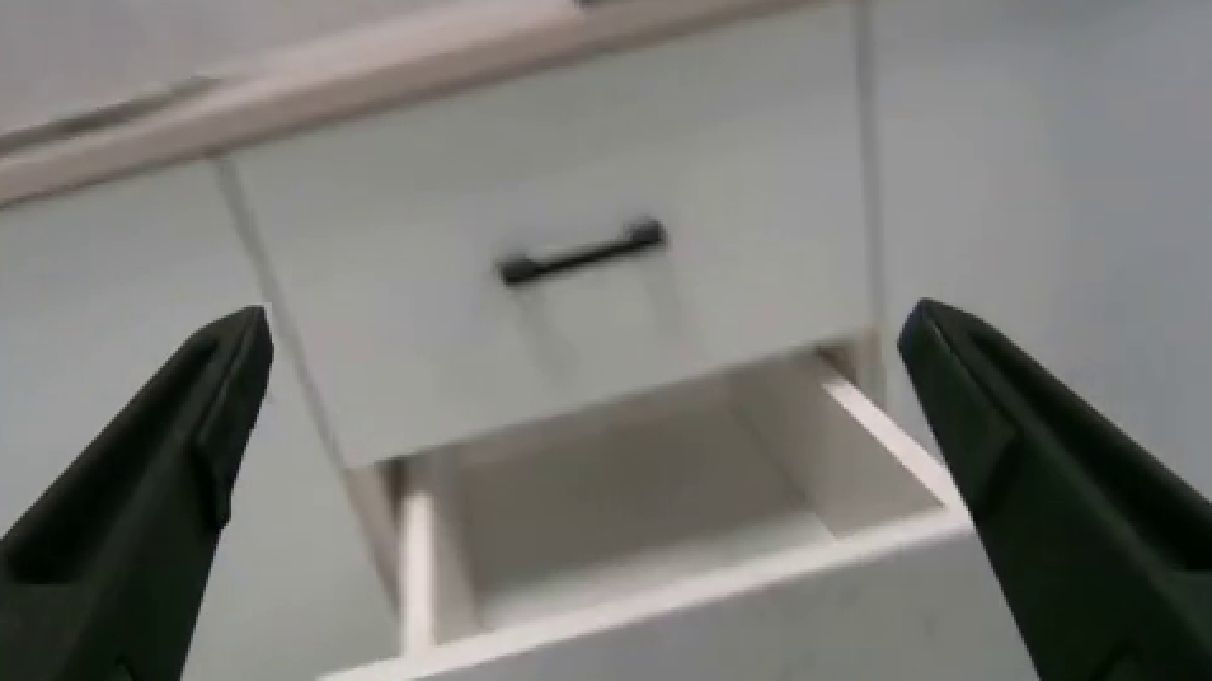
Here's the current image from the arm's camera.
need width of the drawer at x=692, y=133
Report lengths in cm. 20.9
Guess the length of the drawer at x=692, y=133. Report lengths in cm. 36.9
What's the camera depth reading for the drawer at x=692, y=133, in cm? 50.0
